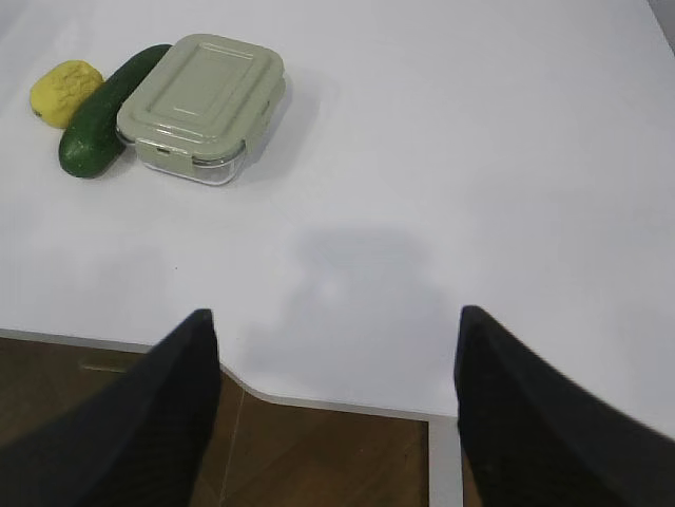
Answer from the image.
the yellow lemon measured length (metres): 0.06
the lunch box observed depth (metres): 0.40
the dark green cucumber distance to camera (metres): 0.41
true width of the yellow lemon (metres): 0.04
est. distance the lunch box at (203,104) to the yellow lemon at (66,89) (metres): 0.13
